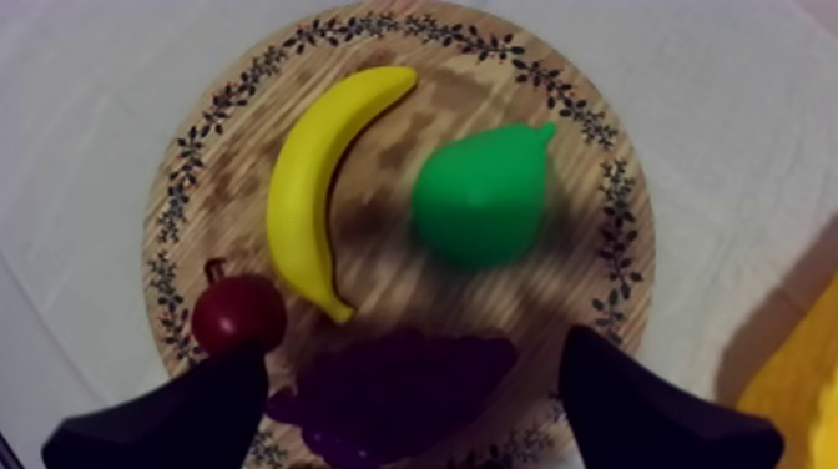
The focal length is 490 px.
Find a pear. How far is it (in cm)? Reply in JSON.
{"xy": [480, 193], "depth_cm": 22.3}
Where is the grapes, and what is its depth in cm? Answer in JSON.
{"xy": [387, 387], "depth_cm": 21.9}
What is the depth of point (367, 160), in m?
0.278
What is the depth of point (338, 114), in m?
0.251
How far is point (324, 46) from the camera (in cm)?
28.7
